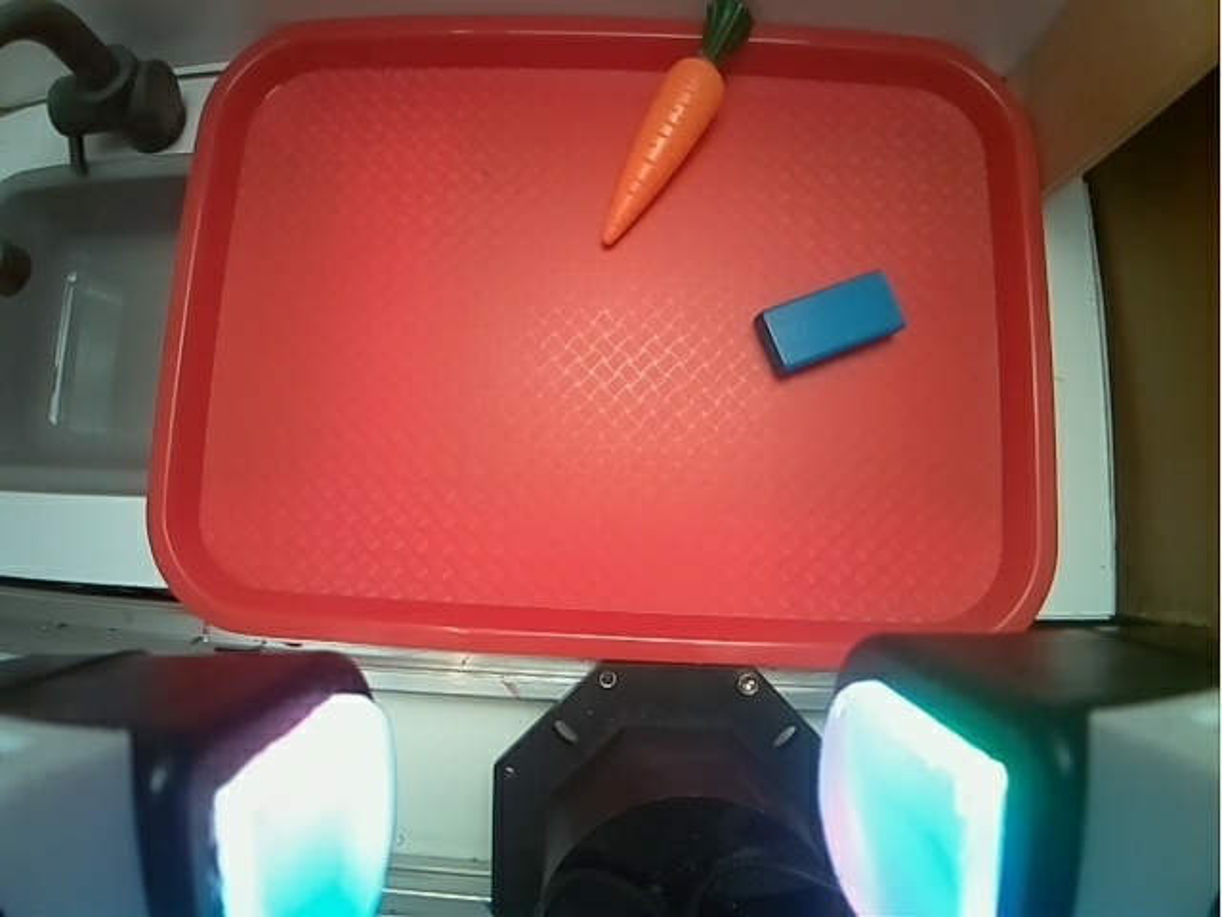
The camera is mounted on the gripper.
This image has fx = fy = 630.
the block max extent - 70 millimeters.
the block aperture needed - 31 millimeters.
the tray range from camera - 315 millimeters.
